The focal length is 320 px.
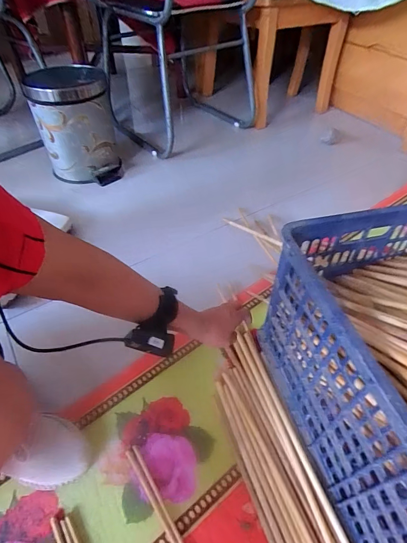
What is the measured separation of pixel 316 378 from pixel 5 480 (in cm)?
50.5

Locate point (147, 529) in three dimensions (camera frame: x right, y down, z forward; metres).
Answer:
(-0.080, 0.368, 0.459)

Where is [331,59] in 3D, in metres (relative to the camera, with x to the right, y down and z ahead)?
(0.582, -0.963, 1.463)

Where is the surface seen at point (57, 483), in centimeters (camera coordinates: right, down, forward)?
(-22.3, 32.4, 49.0)

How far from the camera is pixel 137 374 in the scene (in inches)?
24.24

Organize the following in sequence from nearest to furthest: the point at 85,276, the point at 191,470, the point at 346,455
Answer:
1. the point at 85,276
2. the point at 346,455
3. the point at 191,470

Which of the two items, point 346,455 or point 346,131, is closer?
point 346,455

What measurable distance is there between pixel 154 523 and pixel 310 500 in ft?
0.760

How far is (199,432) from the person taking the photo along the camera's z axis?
546mm

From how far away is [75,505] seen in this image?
47.8 centimetres

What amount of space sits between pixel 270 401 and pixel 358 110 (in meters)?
1.504

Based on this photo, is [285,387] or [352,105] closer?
[285,387]

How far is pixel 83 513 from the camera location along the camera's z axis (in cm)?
47.1

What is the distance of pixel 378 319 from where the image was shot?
0.418 m

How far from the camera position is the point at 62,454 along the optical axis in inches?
19.36

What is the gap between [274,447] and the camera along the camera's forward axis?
1.748 ft

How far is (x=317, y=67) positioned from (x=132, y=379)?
1821 mm

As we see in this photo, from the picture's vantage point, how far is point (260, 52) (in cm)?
129.5

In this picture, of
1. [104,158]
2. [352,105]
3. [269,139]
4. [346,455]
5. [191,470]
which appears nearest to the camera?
[346,455]

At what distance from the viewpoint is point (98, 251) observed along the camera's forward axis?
403mm

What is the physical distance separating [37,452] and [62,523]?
0.340 ft

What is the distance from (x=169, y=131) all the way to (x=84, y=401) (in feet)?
2.969

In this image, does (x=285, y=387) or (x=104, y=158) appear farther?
(x=104, y=158)
